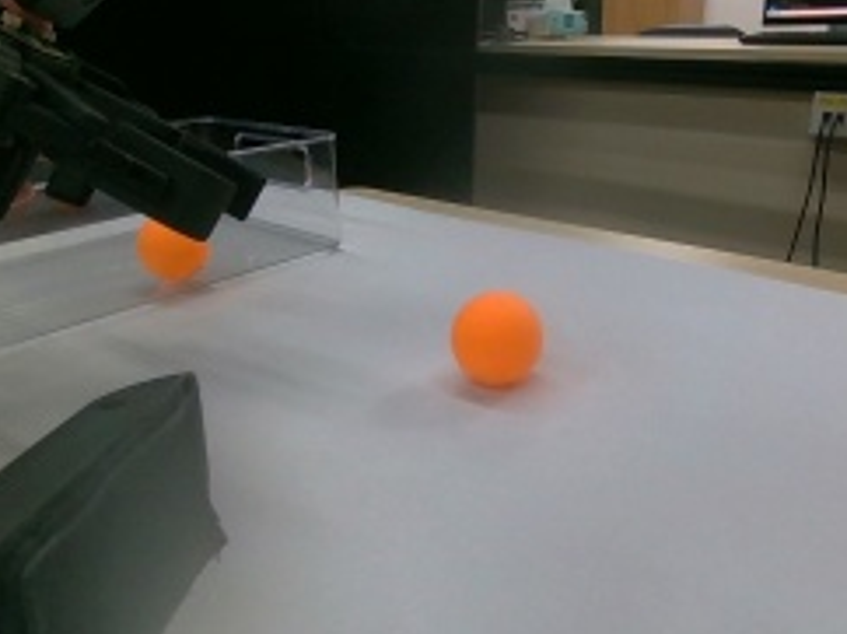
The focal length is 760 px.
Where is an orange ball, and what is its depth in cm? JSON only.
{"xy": [498, 327], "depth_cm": 31.3}
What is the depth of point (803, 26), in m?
1.69
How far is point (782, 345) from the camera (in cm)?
36.5
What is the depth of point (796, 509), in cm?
24.7
